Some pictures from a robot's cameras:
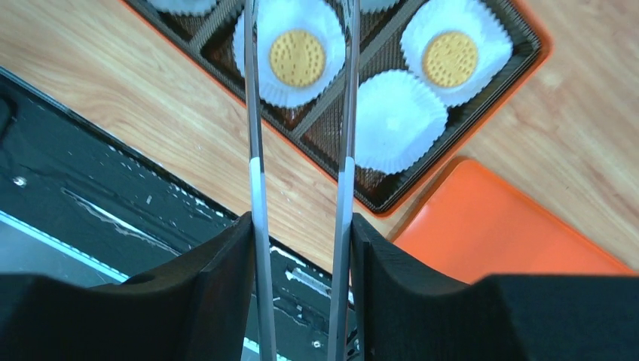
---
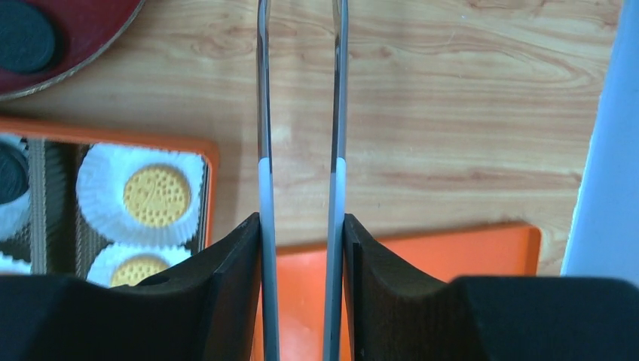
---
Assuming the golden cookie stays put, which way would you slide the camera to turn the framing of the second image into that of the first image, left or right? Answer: left
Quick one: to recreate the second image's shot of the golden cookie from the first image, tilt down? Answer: no
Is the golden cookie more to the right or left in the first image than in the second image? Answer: right
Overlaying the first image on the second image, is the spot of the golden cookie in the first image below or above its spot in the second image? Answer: above
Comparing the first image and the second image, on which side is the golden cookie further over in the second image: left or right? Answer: left
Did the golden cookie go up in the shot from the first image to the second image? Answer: no
